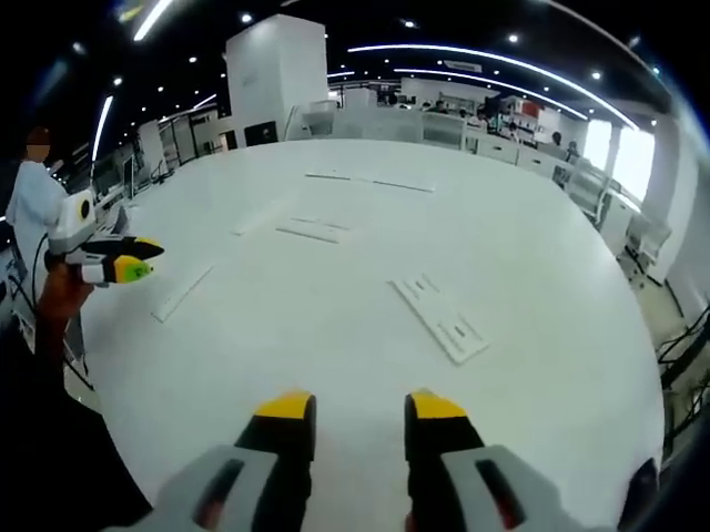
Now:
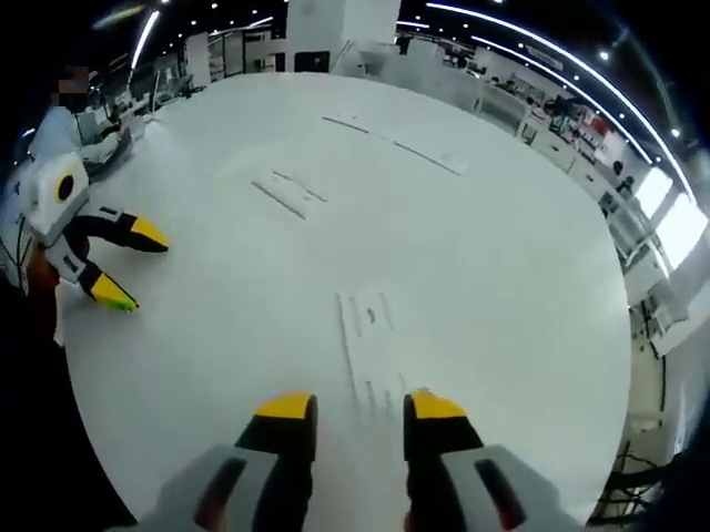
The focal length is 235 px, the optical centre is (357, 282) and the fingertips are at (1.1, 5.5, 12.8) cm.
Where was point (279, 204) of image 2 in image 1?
[310, 238]
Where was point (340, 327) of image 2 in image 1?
[401, 297]
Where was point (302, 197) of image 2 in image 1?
[328, 230]
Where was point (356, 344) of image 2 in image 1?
[419, 304]
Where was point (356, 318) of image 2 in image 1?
[412, 290]
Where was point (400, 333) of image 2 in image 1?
[447, 294]
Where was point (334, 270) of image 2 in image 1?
[380, 268]
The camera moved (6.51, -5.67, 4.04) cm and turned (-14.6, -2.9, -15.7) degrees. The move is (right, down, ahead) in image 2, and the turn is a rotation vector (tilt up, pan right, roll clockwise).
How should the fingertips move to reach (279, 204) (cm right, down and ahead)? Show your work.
In image 1: (310, 238)
Lens distortion: too large to triangulate
Depth ≈ 22.7 cm
Right of the camera ≈ -8.2 cm
Down from the camera ≈ -8.2 cm
Offset = (right, down, depth) − fingertips = (-8.2, -8.2, 22.7) − (1.1, 5.5, 12.8) = (-9.3, -13.7, 9.9) cm
Is that point where the fingertips would close? no
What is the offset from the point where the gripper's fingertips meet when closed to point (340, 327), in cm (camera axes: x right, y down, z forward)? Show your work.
In image 1: (401, 297)
Lens distortion: small
Without the rotation = (401, 297) rotated by (14.6, 2.9, 15.7) degrees = (416, 251)
Parallax in x = 416 − 340 = 76 px
Pixels from centre = 416 − 357 = 59 px
Depth = (focal length × move right − pixels from centre × move ahead) / parallax = (235 × 6.51 − 59 × 4.04) / 76 = (1529.85 − 238.36) / 76 = 1291.49 / 76 = 17.0 cm
Right of the camera = (x − centre x) × depth / focal length = (340 − 357) × 17.0 / 235 = -1.2 cm
Down from the camera = (y − centre y) × depth / focal length = (327 − 282) × 17.0 / 235 = 3.3 cm
Offset = (right, down, depth) − fingertips = (-1.2, 3.3, 17.0) − (1.1, 5.5, 12.8) = (-2.3, -2.2, 4.2) cm
Is that point where the fingertips would close? no
